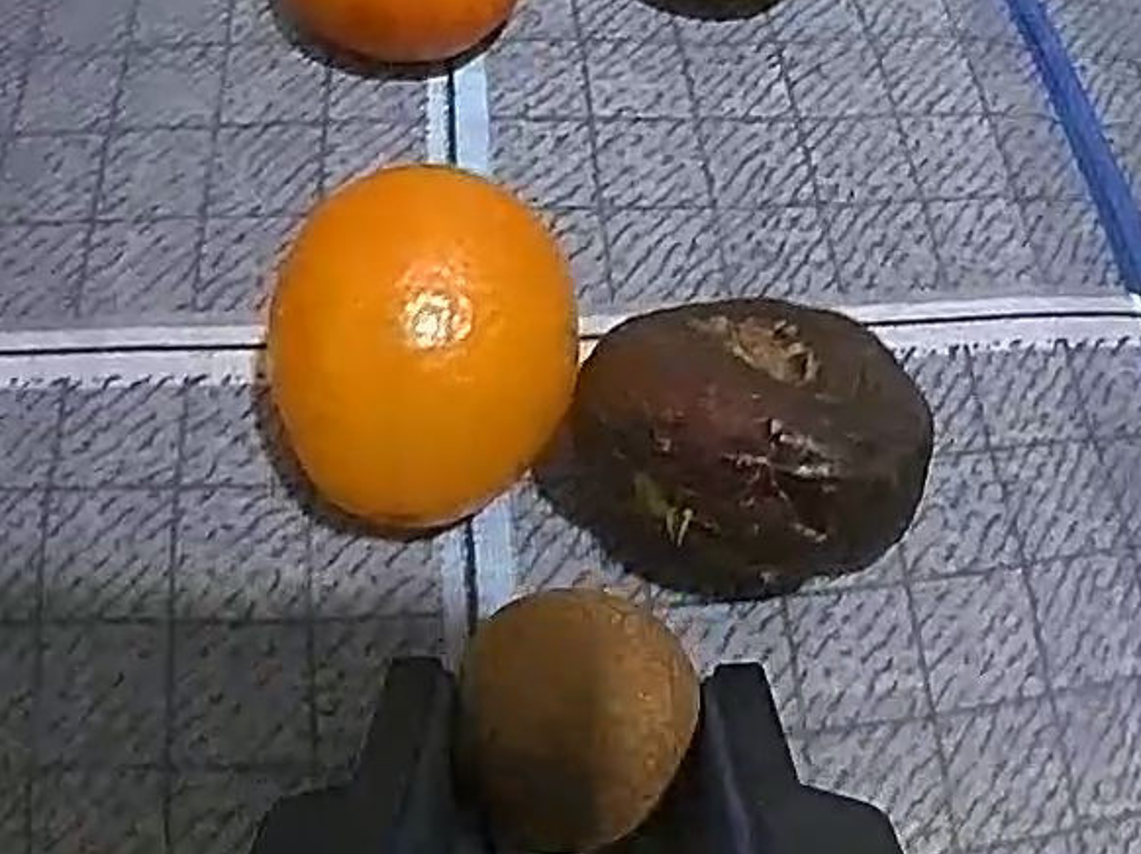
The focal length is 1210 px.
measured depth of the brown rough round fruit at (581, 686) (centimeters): 11.0
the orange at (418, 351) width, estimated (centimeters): 3.3
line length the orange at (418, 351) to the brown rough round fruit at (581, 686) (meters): 0.036
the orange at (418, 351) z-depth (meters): 0.117
